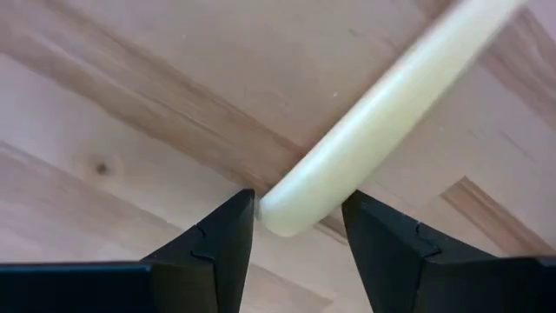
estimated depth of the cream handle at (392, 96): 8.5 centimetres
measured depth of the table at (114, 130): 9.5 centimetres
farther from camera (the point at (410, 209) vs the point at (213, 56)): the point at (410, 209)
